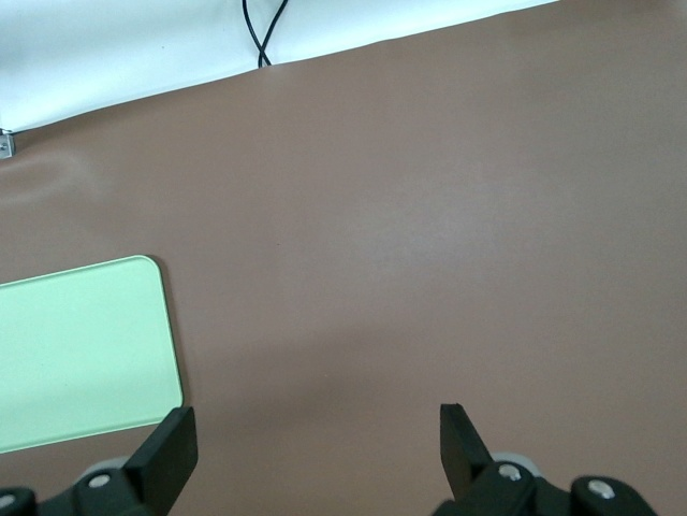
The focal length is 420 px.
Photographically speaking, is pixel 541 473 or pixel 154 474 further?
pixel 541 473

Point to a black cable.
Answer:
(262,51)

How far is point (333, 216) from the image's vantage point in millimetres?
651

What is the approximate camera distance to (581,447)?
612mm

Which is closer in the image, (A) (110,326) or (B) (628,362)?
(B) (628,362)

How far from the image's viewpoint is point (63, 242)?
2.237 feet

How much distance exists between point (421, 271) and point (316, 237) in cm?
17.1

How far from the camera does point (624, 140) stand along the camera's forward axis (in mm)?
622

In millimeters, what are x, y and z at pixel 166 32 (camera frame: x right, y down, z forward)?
(-294, -371, 674)

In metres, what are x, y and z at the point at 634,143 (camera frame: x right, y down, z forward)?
(0.436, -0.175, 0.621)

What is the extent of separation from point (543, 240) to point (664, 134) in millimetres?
240

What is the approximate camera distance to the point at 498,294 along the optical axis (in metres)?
0.63

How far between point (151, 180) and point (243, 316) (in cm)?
26.9

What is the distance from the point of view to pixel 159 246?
670 mm

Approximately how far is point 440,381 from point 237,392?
1.038ft

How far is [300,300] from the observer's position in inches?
25.62

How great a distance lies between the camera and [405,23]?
65.3 cm
